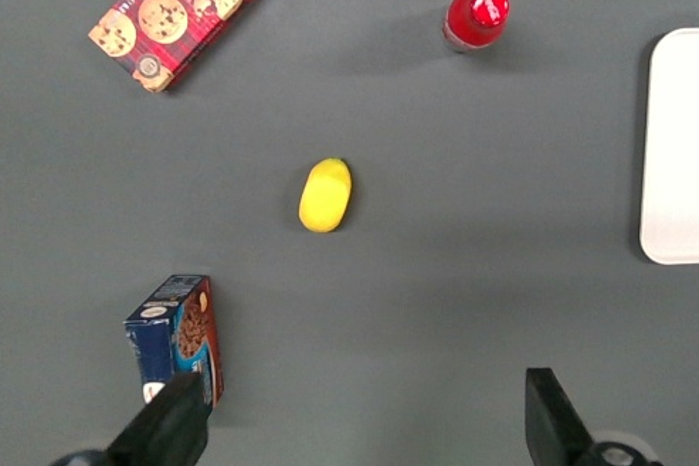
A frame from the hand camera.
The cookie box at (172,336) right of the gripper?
no

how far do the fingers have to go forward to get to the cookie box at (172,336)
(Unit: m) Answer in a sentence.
Projected onto the approach axis, the distance from the fingertips to the cookie box at (172,336) comes to 0.349 m.

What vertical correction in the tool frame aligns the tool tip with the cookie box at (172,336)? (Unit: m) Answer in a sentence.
The TCP, moving up or down in the end effector's frame to center on the cookie box at (172,336), needs to go 0.145 m down.

